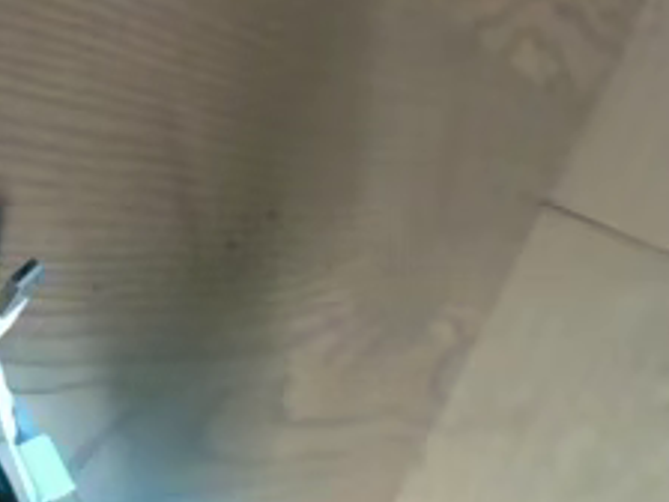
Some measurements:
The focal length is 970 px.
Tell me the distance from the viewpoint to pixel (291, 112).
14.7 inches
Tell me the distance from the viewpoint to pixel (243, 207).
14.6 inches
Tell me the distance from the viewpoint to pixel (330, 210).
17.7 inches
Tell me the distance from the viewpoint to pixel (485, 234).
28.5 inches
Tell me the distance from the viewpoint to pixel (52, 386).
11.8 inches
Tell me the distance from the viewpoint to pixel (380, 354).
24.6 inches
